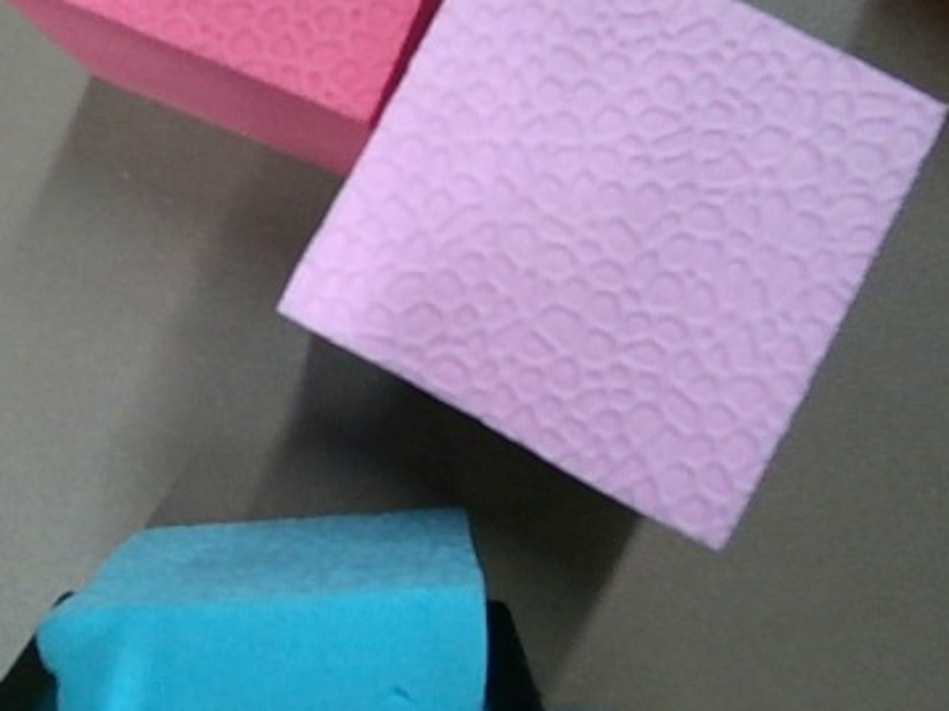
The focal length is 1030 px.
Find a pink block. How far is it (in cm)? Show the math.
Location: (606, 228)
Edges: (395, 100), (833, 330)
Span in pixels = sqrt((833 - 395)^2 + (330 - 100)^2) = 495 px
True span ≈ 5.9 cm
Distance = focal length * true span / span in pixels = 1030 * 5.9 / 495 = 12.3 cm
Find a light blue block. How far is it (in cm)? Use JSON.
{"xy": [270, 699], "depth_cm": 12.4}
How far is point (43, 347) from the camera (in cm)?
19.0
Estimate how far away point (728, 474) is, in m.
0.121
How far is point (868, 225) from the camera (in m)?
0.121
